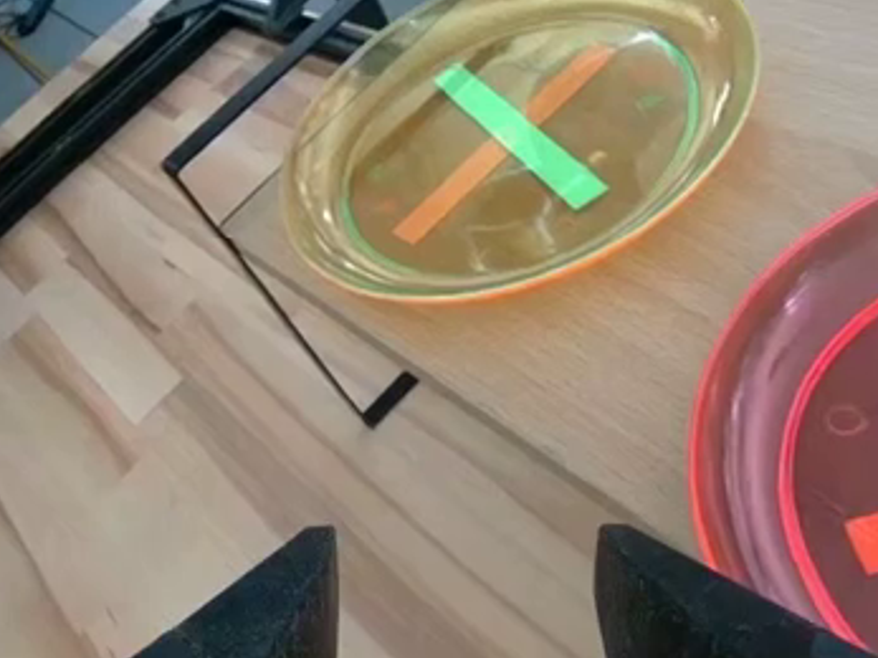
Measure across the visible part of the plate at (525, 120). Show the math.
Real span ≈ 15.8 cm
Opposite edges: (286, 230), (749, 24)
Span in pixels = √((749 - 286)² + (230 - 24)²) = 507 px
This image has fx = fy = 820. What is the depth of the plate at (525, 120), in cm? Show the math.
Depth = focal length · real span / span in pixels = 820 · 15.8 / 507 = 25.6 cm
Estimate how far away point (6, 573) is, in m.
0.47
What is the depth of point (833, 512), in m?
0.17
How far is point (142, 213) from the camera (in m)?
0.62
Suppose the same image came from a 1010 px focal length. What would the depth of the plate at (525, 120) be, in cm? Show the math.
Depth = focal length · real span / span in pixels = 1010 · 15.8 / 507 = 31.5 cm
